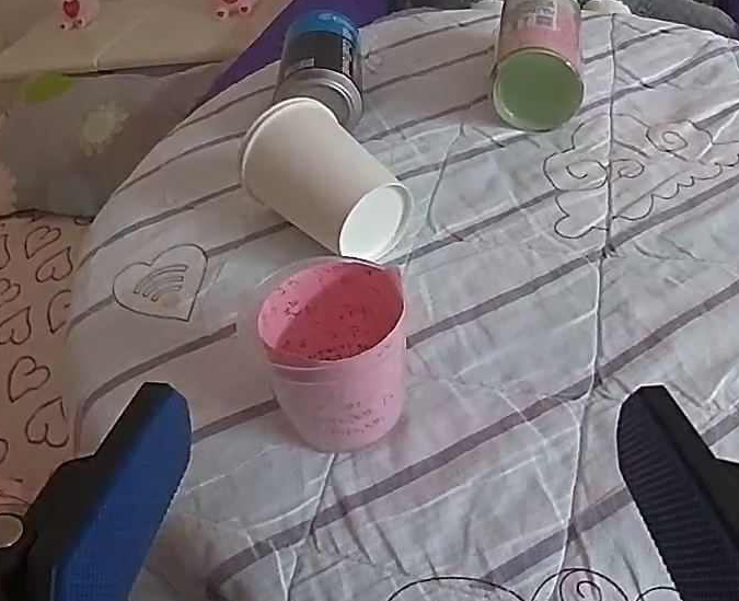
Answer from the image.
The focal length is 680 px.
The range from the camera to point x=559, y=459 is 27 cm.
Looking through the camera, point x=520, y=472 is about 27 cm away.
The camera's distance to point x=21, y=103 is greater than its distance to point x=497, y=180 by 89 cm.
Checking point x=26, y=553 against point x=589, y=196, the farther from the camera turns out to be point x=589, y=196.
